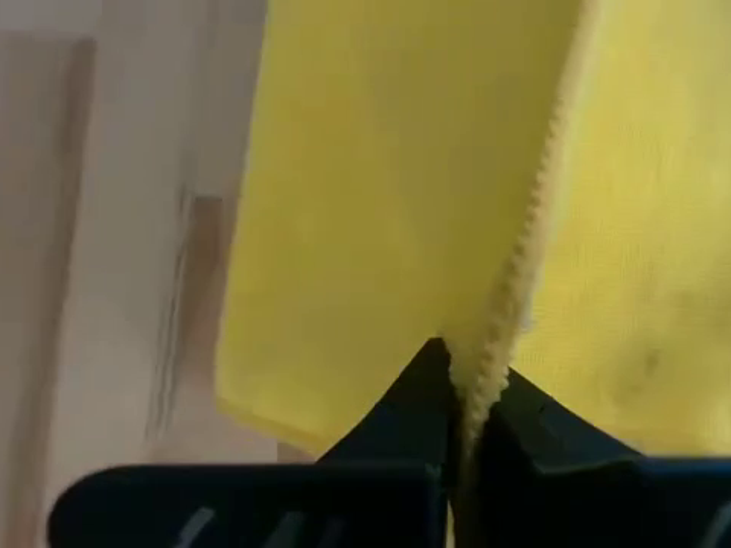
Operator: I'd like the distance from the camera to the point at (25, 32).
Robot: 20.1 cm
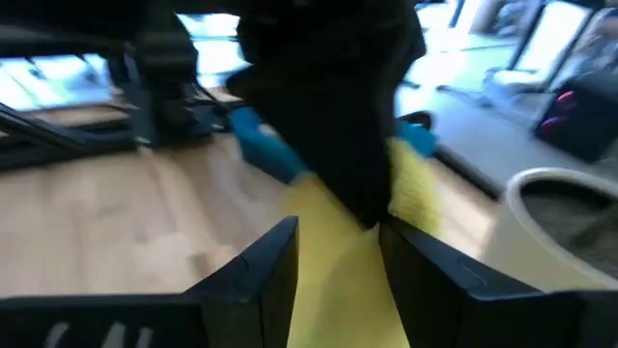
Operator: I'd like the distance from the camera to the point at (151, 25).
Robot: 37.8 cm
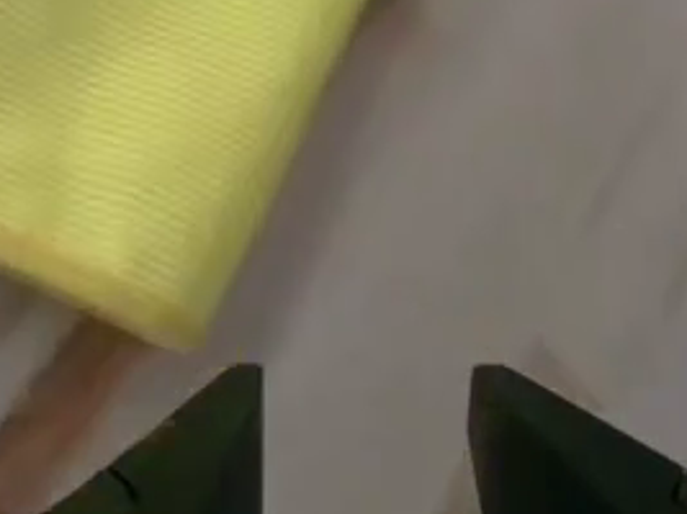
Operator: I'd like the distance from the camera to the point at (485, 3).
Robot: 20.2 cm
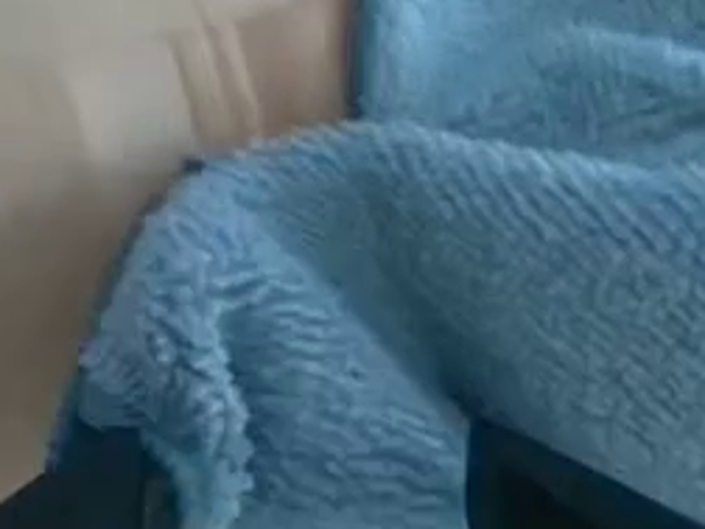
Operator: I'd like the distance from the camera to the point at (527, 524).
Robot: 9.0 cm
